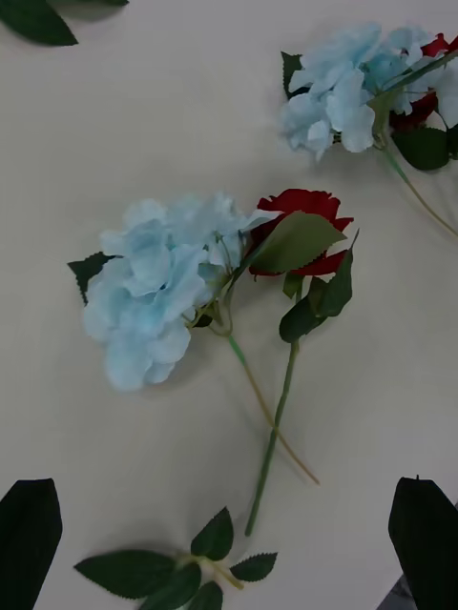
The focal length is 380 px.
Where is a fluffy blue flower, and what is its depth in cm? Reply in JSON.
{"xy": [143, 308], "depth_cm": 25.8}
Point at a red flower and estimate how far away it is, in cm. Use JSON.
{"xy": [288, 202], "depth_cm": 30.3}
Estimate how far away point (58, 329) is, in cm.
29.1
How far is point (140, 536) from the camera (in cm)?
30.2
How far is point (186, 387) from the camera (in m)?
0.323
